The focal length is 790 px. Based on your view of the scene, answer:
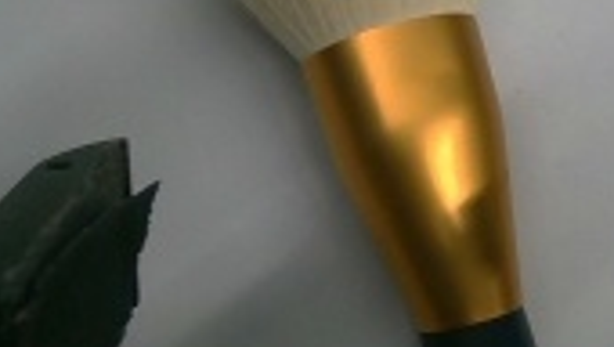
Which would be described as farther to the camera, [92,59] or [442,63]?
[92,59]

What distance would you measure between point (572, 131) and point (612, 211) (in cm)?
1.6

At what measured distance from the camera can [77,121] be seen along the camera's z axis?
14.0 cm

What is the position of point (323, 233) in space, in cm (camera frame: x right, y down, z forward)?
(0.3, 1.0, 13.8)

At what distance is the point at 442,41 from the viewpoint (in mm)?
120

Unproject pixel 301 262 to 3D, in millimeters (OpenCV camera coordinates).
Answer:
(-1, 15, 137)

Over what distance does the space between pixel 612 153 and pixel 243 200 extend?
0.067m

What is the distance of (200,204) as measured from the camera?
0.452 feet

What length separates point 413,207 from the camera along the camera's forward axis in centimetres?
11.9

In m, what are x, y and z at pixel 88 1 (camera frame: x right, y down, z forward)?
(-0.040, -0.031, 0.143)

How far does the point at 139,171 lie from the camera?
0.455ft

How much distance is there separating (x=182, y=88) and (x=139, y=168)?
0.63 inches

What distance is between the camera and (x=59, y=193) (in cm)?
8.3

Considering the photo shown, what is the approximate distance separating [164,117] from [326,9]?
3.8 centimetres

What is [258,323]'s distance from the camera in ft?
0.443

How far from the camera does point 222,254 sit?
0.137 metres

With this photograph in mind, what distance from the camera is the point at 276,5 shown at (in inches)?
4.81

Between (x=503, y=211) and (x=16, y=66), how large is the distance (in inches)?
3.48

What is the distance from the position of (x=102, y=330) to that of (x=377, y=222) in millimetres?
50

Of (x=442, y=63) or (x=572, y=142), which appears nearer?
(x=442, y=63)
